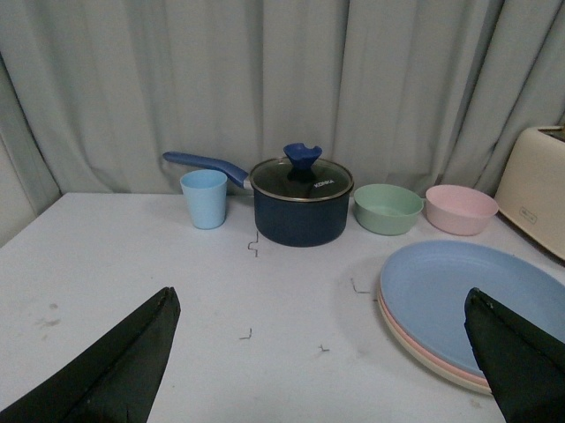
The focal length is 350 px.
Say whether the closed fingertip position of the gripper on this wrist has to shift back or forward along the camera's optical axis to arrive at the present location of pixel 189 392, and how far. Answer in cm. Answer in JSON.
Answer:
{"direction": "forward", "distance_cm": 24.8}

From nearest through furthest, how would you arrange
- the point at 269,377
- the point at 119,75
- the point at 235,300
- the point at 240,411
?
1. the point at 240,411
2. the point at 269,377
3. the point at 235,300
4. the point at 119,75

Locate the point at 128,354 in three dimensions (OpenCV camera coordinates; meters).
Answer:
(-0.032, 0.029, 0.074)

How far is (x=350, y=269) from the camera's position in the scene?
521mm

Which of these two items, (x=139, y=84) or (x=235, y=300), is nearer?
(x=235, y=300)

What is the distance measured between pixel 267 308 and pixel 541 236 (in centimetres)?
46.1

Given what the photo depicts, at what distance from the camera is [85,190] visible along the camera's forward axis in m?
0.706

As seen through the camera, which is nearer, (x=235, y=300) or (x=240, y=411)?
(x=240, y=411)

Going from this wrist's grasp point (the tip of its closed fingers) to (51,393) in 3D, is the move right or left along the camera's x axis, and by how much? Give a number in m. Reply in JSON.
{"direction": "left", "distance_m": 0.050}

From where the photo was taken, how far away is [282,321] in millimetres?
432

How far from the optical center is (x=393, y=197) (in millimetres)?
664

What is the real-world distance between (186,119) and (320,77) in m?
0.233

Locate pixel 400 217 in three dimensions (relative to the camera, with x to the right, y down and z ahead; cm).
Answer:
(19.3, 0.1, 57.5)

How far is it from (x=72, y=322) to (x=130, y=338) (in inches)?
16.85

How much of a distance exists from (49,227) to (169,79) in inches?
13.02

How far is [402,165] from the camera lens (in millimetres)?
662

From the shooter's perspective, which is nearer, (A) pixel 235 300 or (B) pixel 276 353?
(B) pixel 276 353

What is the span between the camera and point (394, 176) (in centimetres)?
67.5

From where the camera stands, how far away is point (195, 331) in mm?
416

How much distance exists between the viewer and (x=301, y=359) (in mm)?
385

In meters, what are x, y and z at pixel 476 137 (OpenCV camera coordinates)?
(0.348, -0.142, 0.628)

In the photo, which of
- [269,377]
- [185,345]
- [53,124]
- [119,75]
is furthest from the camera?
[53,124]

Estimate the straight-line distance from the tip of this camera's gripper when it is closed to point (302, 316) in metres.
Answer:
0.352

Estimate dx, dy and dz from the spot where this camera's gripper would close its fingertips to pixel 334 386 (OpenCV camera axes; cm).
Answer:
(4.4, 15.2, 25.6)

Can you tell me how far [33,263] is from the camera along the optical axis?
0.526 m

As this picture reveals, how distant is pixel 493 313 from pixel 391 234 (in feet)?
1.736

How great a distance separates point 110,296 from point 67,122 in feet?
1.089
